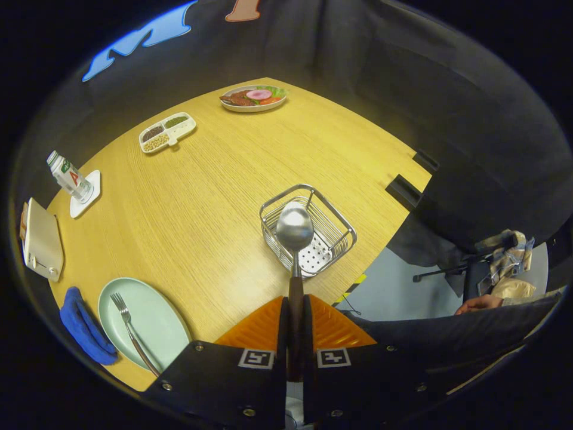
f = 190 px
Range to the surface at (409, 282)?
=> roughly 102 centimetres
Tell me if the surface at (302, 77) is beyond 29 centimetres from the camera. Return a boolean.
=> true
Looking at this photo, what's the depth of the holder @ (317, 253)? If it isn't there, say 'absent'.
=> roughly 27 centimetres
